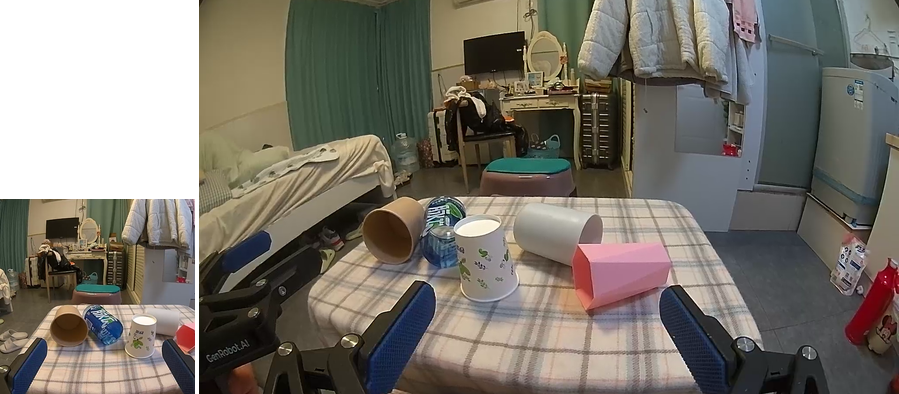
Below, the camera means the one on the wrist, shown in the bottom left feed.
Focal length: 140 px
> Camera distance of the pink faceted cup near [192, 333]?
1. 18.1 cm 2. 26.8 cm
2
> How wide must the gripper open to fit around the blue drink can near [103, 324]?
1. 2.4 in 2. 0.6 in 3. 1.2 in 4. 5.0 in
1
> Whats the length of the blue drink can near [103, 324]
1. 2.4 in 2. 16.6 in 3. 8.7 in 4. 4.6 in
4
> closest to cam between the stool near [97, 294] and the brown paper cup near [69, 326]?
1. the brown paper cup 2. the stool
1
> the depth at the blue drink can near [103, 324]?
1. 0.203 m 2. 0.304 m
2
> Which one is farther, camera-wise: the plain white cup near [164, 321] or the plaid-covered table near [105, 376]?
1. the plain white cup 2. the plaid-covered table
1
